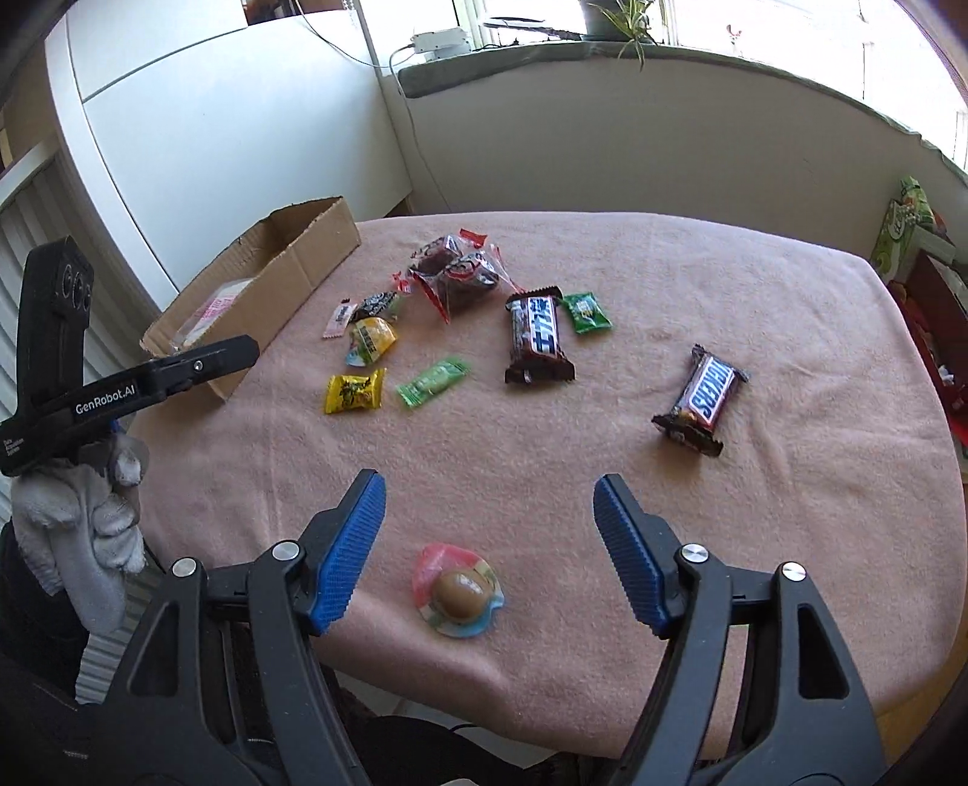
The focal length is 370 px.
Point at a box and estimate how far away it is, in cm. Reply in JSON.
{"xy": [300, 243], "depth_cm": 31.4}
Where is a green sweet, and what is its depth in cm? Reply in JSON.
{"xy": [445, 372], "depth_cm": 23.7}
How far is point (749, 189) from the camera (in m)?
0.536
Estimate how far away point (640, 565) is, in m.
0.073
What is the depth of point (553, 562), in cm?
15.2
